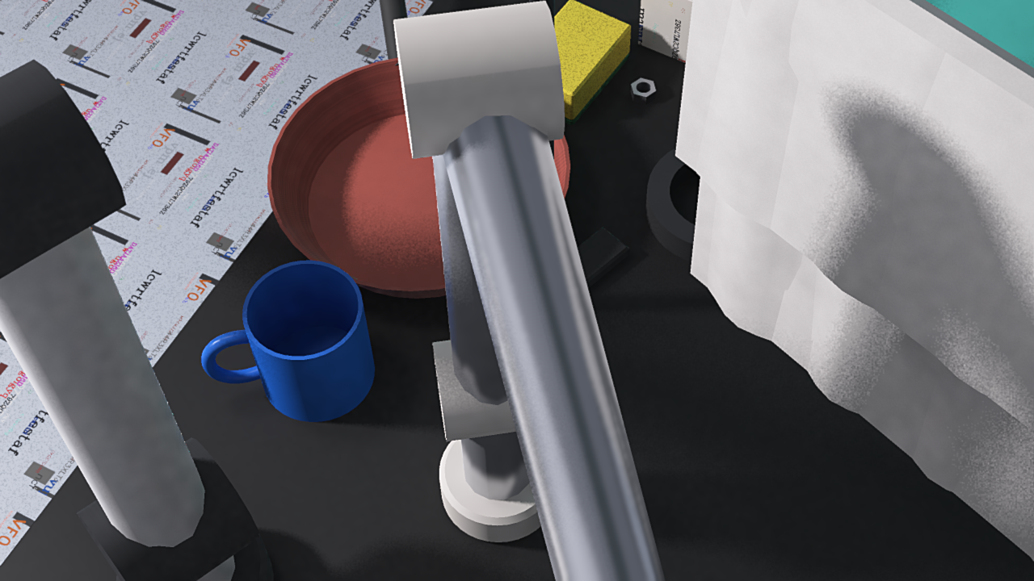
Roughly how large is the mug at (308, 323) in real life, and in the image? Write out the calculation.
True size ≈ 11.1 cm
Endpoints: (270, 401), (337, 267)
Apparent size = √((337 - 270)² + (401 - 267)²) = 150 px
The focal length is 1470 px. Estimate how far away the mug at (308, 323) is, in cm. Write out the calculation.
Depth = focal length × true size / apparent size = 1470 × 11.1 / 150 = 108.8 cm
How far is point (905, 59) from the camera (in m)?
0.654
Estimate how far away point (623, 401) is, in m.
1.090
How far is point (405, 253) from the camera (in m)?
1.166
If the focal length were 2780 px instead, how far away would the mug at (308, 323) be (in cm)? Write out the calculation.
Depth = focal length × true size / apparent size = 2780 × 11.1 / 150 = 205.7 cm
